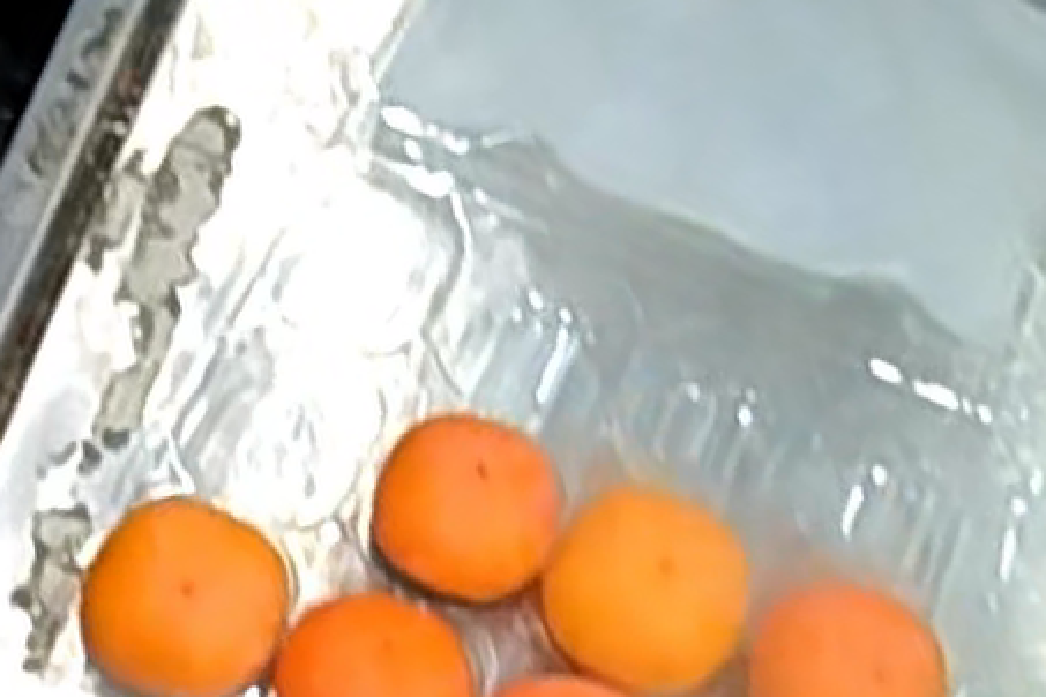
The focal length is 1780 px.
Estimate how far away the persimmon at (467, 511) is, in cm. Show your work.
Edge pixels: (467, 413), (467, 609)
Real size ≈ 5.2 cm
Apparent size = 609 - 413 = 196 px
Depth = focal length × real size / apparent size = 1780 × 5.2 / 196 = 47.2 cm
